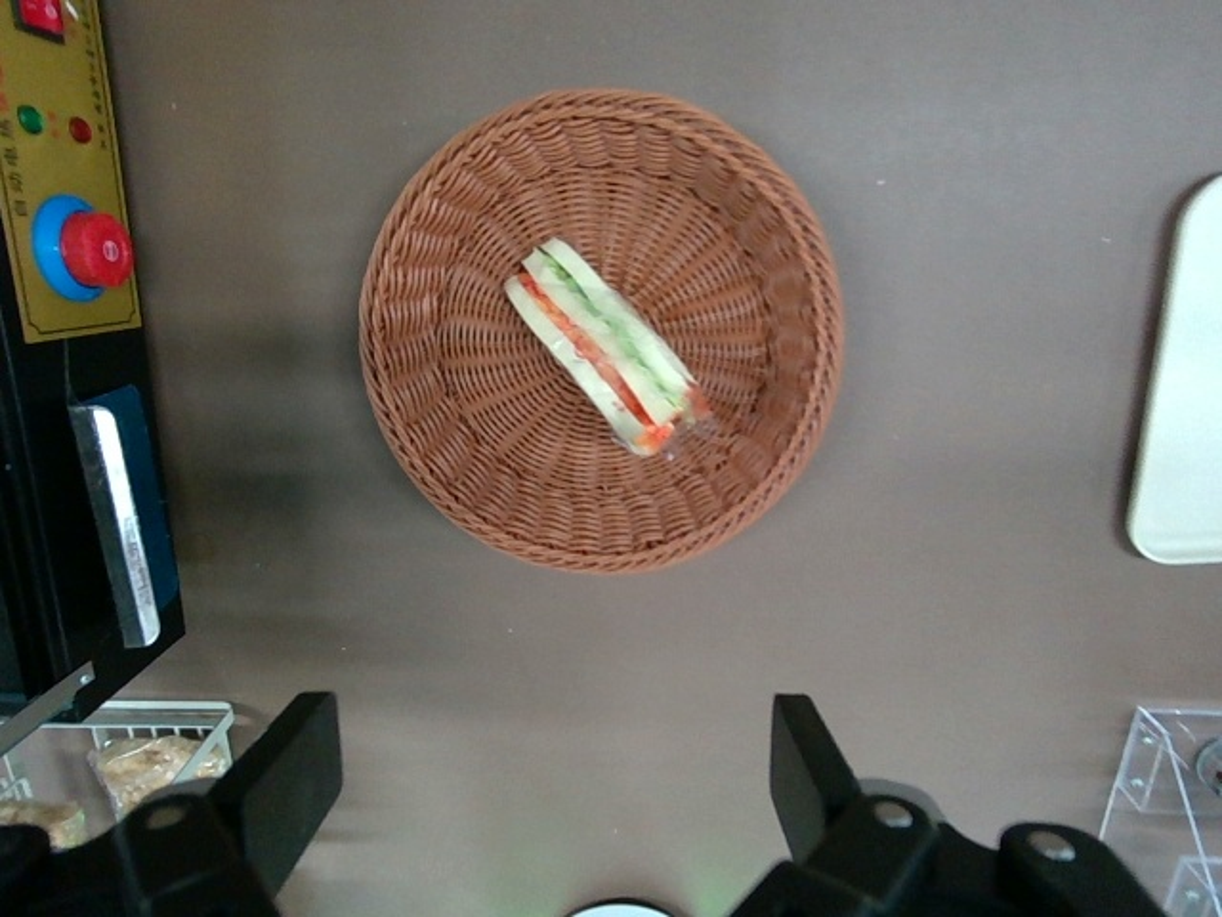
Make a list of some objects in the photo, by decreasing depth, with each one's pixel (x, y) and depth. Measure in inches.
1. white wire basket: [52, 763], 24.2 in
2. clear acrylic stand: [1163, 812], 24.0 in
3. wrapped bread: [130, 770], 22.8 in
4. white plastic tray: [1175, 512], 20.6 in
5. wrapped bread: [63, 822], 20.6 in
6. brown wicker basket: [684, 214], 18.1 in
7. black oven: [90, 597], 17.4 in
8. wrapped sandwich: [642, 388], 15.4 in

